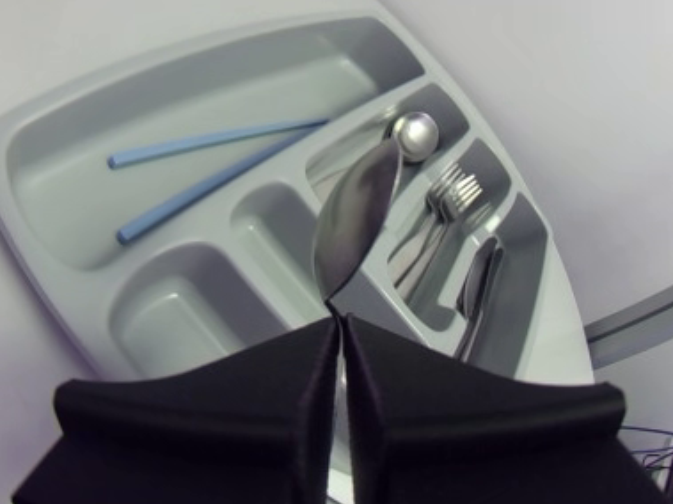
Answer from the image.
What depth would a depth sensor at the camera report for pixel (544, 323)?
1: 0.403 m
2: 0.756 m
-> 1: 0.403 m
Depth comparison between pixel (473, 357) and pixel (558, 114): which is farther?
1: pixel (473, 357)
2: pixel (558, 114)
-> 2: pixel (558, 114)
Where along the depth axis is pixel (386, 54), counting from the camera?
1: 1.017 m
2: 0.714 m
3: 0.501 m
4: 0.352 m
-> 4: 0.352 m
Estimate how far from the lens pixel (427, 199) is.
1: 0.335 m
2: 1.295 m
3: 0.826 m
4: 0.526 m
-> 1: 0.335 m
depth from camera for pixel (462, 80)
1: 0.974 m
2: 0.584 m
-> 2: 0.584 m
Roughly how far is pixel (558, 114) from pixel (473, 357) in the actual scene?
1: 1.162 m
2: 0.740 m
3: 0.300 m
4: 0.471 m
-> 4: 0.471 m
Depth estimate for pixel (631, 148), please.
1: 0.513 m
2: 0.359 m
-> 1: 0.513 m
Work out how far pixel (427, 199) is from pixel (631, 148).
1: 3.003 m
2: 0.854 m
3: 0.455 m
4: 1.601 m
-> 3: 0.455 m
